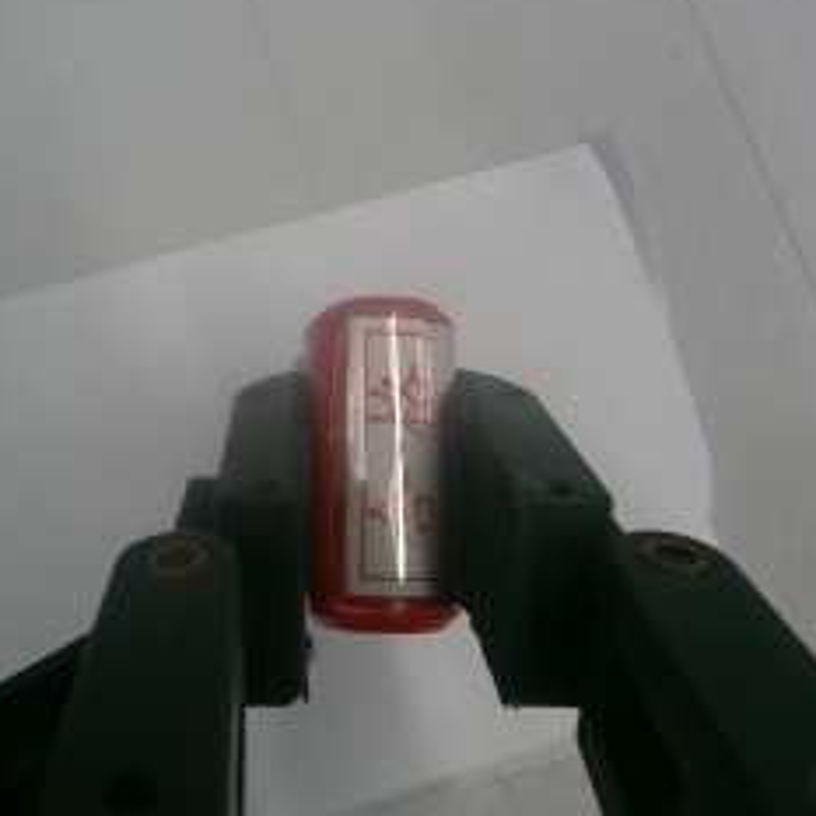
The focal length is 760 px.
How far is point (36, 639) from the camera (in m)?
0.13
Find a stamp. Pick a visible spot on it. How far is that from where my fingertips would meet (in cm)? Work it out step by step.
Where the fingertips would meet: pixel (370, 439), depth ≈ 11.2 cm
Stamp: pixel (379, 485), depth ≈ 9.4 cm
Ahead = object depth − fingertip depth = 9.4 − 11.2 = -1.8 cm
Right of the fingertips ≈ 0.0 cm
Down from the fingertips ≈ 0.5 cm
Total distance = √(ahead² + right² + down²) = √((-1.8)² + 0.0² + 0.5²) = 1.9 cm
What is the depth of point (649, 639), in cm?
6.2
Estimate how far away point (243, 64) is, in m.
0.16
